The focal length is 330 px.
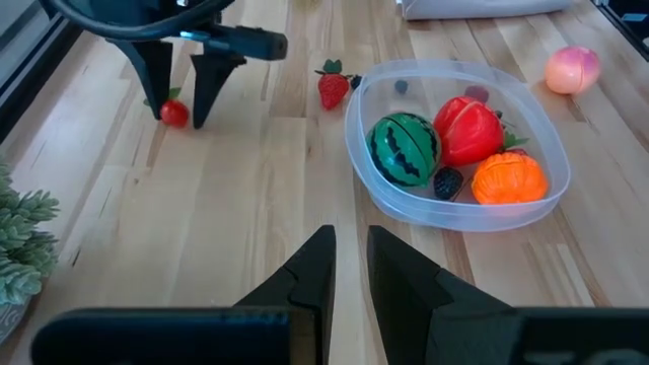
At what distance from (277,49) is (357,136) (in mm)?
92

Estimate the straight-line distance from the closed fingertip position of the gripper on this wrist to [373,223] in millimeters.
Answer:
164

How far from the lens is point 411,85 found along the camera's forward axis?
366 millimetres

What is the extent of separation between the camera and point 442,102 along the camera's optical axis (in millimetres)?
356

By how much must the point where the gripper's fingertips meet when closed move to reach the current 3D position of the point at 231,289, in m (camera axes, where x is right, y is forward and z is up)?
(-0.078, 0.125, -0.055)

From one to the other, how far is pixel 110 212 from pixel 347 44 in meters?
0.320

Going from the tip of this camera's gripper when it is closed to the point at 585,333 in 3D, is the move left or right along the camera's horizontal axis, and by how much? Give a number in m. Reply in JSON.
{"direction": "right", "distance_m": 0.019}

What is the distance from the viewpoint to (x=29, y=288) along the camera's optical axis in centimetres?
16.4

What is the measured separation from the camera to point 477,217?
251 mm

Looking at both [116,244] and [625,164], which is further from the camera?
[625,164]

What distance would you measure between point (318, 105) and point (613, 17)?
1.554ft

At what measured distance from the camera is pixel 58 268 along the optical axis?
23.5cm

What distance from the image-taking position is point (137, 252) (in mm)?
245

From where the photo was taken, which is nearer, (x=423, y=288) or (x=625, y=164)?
(x=423, y=288)

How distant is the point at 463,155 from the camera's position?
25.9 cm

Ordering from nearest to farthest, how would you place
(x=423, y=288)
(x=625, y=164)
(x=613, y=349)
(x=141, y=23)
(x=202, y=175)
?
(x=613, y=349)
(x=423, y=288)
(x=141, y=23)
(x=202, y=175)
(x=625, y=164)

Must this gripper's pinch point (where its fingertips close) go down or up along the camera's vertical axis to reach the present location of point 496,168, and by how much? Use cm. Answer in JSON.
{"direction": "up", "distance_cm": 3.1}

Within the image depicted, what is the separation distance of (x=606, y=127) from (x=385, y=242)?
1.301ft

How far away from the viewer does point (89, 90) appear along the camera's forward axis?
1.106 ft

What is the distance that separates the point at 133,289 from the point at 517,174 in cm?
28.8

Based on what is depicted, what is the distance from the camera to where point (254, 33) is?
9.23 inches

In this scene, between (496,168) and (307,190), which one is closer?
(496,168)

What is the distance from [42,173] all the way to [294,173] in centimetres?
21.5

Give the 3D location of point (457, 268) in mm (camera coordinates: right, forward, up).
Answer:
(101, 253, -64)

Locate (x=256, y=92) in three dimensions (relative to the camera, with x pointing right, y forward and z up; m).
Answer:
(-0.076, 0.350, 0.099)

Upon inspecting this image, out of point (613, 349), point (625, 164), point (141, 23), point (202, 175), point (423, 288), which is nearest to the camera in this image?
point (613, 349)

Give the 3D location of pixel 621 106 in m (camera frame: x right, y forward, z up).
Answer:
(0.337, 0.372, 0.090)
